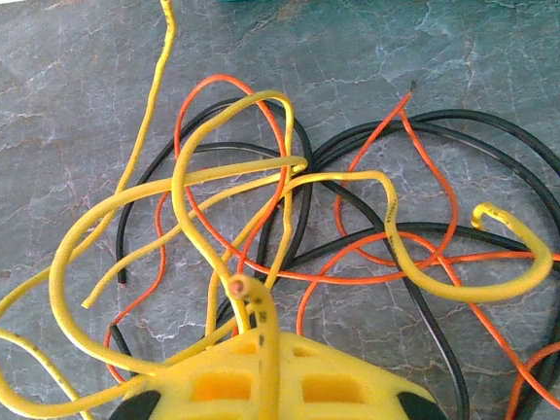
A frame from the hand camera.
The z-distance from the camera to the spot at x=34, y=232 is 21 centimeters.
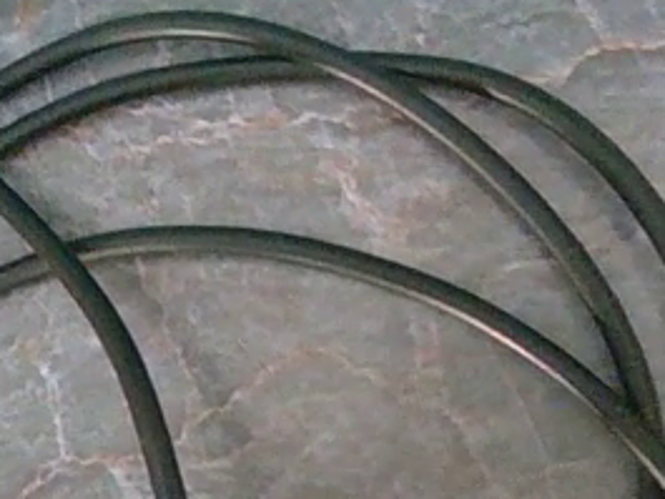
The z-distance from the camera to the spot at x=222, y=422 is 11 centimeters.
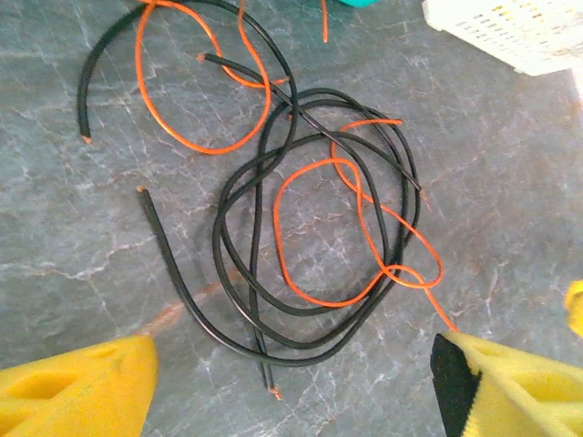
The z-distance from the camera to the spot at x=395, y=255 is 21 centimeters.
